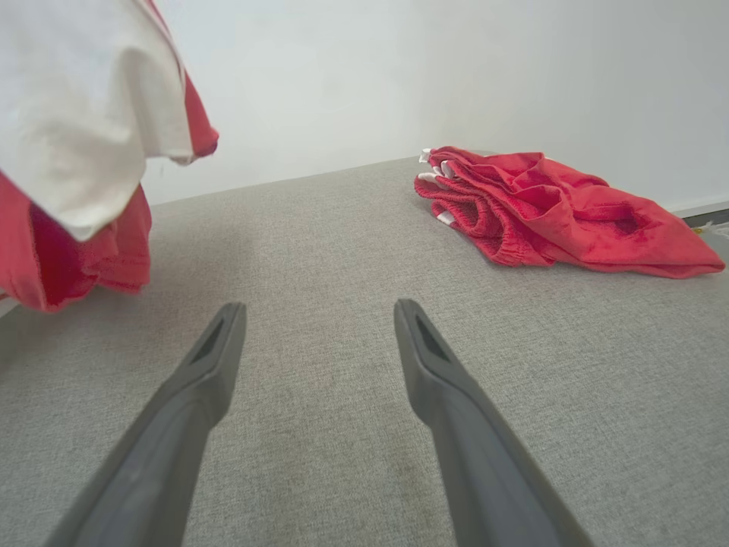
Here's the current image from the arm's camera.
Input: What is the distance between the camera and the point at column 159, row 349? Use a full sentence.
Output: In camera coordinates, the point at column 159, row 349 has a depth of 21.4 centimeters.
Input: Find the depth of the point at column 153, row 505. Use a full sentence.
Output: Relative to the camera, the point at column 153, row 505 sits at a depth of 5.1 centimeters.
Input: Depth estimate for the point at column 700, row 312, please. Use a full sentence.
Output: Looking through the camera, the point at column 700, row 312 is about 23.4 centimeters away.
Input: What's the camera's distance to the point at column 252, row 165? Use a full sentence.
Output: Measured from the camera, the point at column 252, row 165 is 61.8 centimeters away.
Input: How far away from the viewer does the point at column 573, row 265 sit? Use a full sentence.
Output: The range from the camera to the point at column 573, row 265 is 26.8 centimeters.
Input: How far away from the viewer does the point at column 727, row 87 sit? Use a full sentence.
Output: From the viewpoint of this photo, the point at column 727, row 87 is 75.4 centimeters away.
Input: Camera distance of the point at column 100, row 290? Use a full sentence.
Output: The point at column 100, row 290 lies at roughly 26.3 centimeters from the camera.
